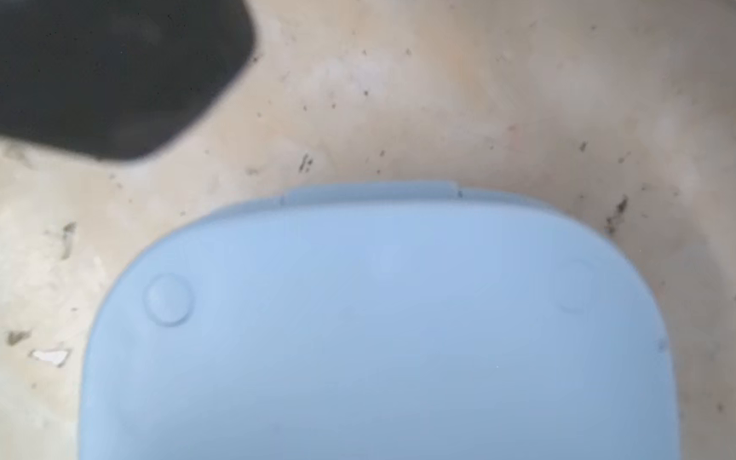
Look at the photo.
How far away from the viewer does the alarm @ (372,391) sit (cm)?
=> ~7.7 cm.
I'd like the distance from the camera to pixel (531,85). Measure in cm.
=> ~12.7 cm.
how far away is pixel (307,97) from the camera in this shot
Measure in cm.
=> ~12.9 cm.
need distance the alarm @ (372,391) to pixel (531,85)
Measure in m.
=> ~0.080 m.
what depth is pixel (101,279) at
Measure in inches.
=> ~5.2 in.
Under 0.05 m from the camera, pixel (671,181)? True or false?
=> False.
